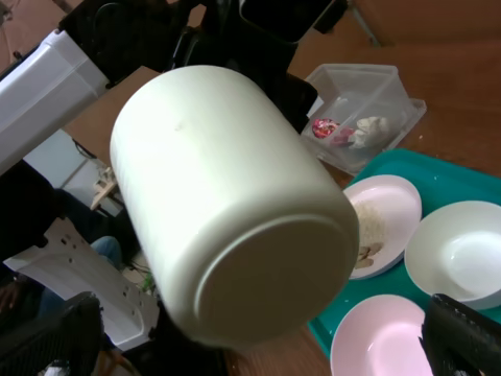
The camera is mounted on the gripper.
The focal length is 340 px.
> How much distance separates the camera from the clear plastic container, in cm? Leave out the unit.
58.7
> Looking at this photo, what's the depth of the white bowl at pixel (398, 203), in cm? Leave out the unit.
50.9
